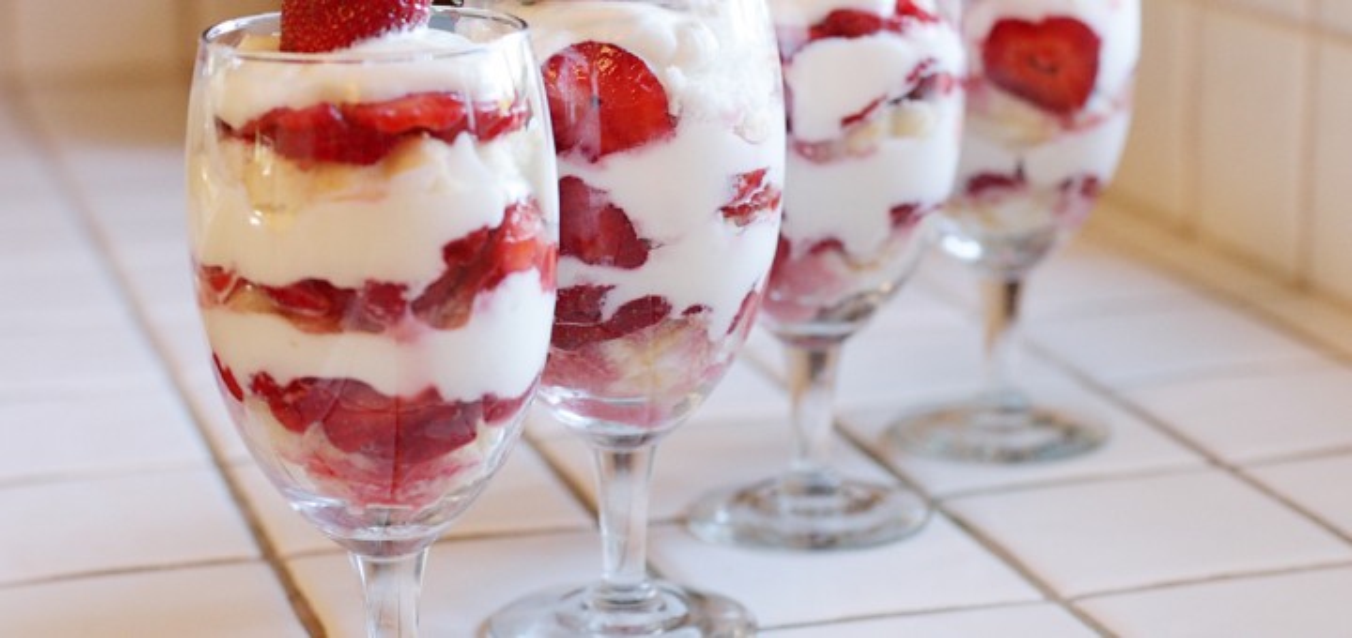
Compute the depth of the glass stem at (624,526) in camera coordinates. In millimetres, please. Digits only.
844
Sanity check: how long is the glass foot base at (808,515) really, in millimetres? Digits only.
68
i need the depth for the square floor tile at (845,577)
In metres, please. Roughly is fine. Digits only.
0.88
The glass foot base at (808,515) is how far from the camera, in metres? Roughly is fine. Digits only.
0.93
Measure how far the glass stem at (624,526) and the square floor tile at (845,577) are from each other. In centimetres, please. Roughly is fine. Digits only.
7
